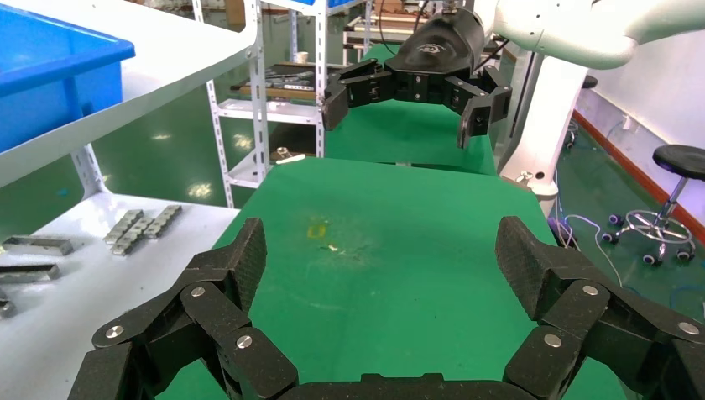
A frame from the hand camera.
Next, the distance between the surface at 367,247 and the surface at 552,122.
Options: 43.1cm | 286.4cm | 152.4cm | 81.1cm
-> 152.4cm
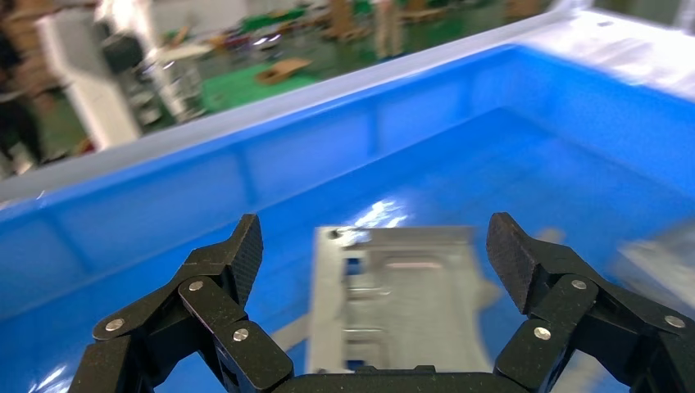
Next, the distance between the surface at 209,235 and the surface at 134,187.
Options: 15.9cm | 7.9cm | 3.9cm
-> 7.9cm
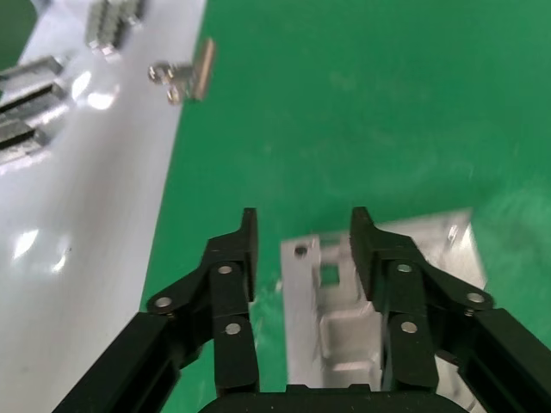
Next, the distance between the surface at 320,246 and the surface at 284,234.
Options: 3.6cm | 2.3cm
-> 3.6cm
